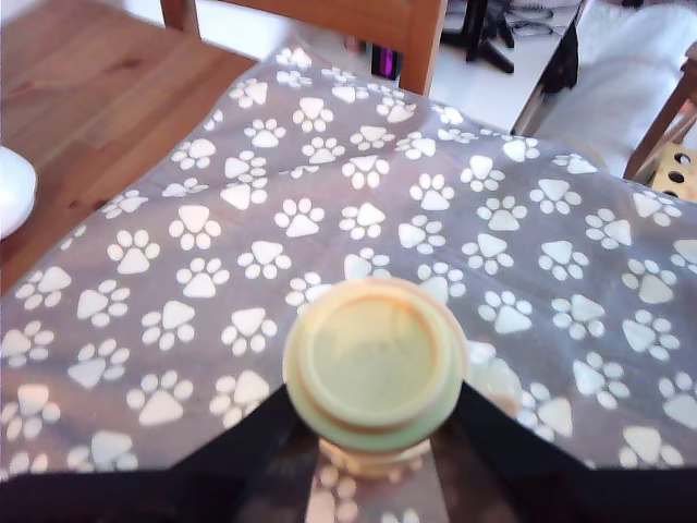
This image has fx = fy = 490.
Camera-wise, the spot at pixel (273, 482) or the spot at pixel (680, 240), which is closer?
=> spot at pixel (273, 482)
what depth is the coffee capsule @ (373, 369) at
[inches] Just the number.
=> 3.8
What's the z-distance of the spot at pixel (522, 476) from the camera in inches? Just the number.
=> 2.9
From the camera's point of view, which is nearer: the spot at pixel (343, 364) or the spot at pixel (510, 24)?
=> spot at pixel (343, 364)
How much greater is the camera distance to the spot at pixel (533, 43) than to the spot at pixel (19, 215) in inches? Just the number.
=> 26.6
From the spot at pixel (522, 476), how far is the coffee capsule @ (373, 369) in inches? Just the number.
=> 1.3
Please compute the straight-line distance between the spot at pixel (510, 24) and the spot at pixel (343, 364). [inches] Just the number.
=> 44.8
